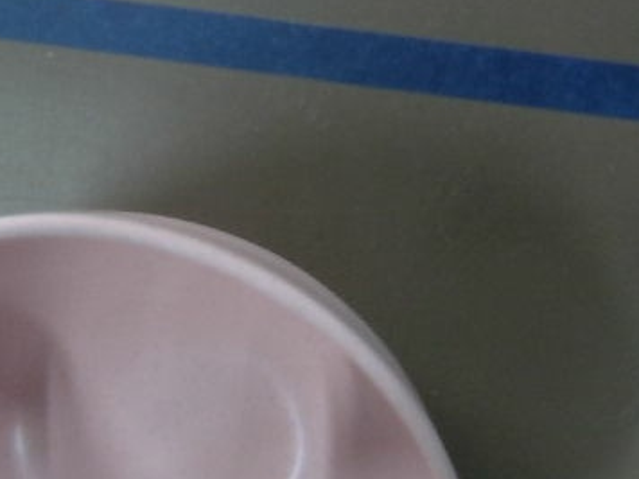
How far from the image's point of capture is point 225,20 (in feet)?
0.537

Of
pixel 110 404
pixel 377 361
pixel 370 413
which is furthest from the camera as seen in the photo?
pixel 110 404

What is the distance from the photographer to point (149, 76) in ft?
0.552

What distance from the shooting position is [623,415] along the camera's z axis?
17.3 cm

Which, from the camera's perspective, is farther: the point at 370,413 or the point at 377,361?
the point at 370,413

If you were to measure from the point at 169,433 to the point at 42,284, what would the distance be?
0.043 meters

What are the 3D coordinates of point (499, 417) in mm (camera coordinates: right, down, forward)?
(39, 38, 176)

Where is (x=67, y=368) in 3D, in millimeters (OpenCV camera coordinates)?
(-54, 28, 179)

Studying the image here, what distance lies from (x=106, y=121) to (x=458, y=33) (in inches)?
2.82

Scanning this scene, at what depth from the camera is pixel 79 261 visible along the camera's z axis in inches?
6.38

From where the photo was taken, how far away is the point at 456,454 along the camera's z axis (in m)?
0.180

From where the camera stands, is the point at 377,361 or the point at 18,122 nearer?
the point at 377,361

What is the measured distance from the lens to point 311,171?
6.64 inches

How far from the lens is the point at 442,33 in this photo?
160mm

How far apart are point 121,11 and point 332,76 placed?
4.3 cm

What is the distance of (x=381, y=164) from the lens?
167mm

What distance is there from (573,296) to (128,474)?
10.4 cm

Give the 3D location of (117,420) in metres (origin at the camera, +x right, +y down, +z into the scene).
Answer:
(-0.044, 0.040, 0.181)

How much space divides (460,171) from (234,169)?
4.5 centimetres

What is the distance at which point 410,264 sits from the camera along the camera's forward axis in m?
0.171

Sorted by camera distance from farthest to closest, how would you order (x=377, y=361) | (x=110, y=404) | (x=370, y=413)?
(x=110, y=404)
(x=370, y=413)
(x=377, y=361)

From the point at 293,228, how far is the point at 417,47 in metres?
0.043
